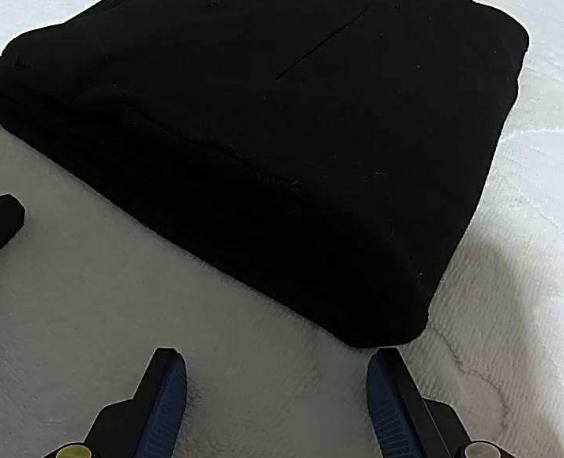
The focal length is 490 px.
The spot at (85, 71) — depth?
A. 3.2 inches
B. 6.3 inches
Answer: B. 6.3 inches
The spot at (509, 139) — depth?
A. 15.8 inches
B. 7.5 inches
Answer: B. 7.5 inches
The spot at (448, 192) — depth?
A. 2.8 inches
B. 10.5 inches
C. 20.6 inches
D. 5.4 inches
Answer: D. 5.4 inches
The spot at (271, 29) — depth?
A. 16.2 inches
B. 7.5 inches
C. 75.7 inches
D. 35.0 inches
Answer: B. 7.5 inches
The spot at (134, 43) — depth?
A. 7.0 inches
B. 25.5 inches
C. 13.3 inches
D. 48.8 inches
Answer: A. 7.0 inches
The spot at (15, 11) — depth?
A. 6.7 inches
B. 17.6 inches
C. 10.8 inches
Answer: C. 10.8 inches
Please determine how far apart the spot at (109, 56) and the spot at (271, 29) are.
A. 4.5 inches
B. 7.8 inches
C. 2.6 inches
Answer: C. 2.6 inches
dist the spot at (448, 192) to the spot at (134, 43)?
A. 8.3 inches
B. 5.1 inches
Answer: B. 5.1 inches
